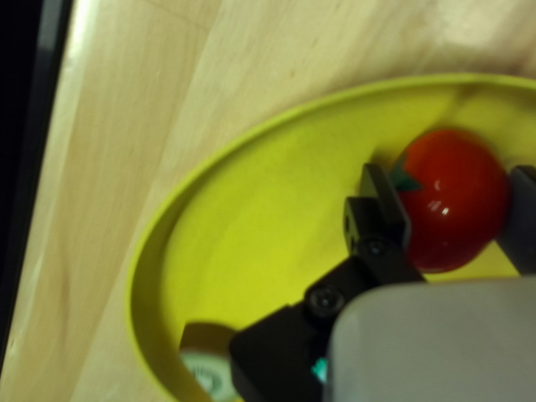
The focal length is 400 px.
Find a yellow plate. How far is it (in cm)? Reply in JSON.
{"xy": [247, 250], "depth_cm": 18.8}
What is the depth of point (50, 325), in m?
0.220
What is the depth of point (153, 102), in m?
0.152
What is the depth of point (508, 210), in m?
0.145
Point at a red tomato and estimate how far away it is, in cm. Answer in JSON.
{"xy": [452, 216], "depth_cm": 13.9}
